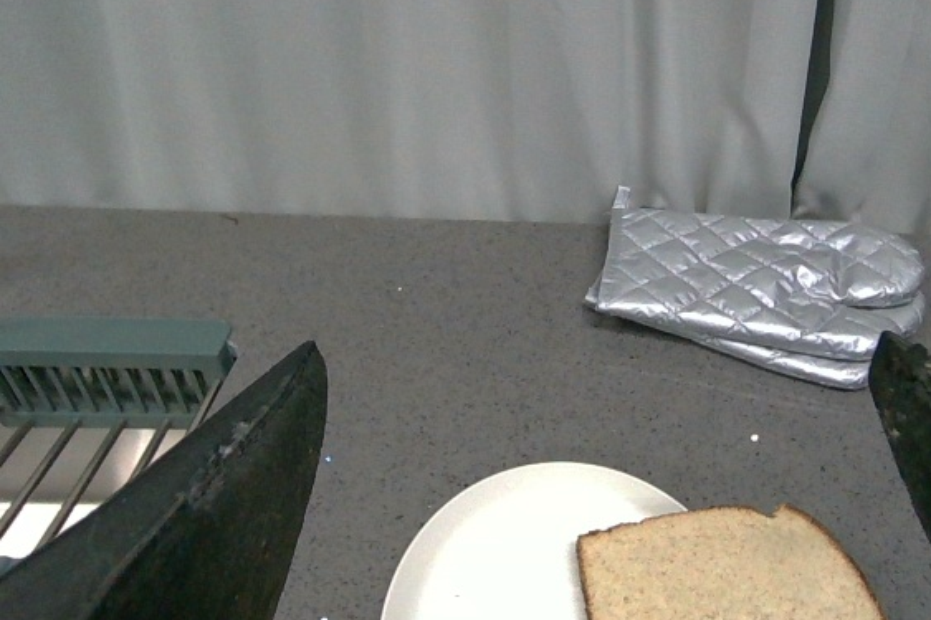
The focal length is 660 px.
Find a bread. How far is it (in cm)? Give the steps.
Position in the image: (730, 566)
Edge pixels: (579, 563), (854, 563)
Apparent size = 854 - 579 = 275 px
True size: about 13.5 cm
Distance from the camera = focal length * true size / apparent size = 660 * 13.5 / 275 = 32.4 cm
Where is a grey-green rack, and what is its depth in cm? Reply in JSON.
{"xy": [100, 374], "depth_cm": 46.1}
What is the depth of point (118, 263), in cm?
57.2
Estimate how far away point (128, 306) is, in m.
0.528
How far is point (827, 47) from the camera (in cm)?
54.7
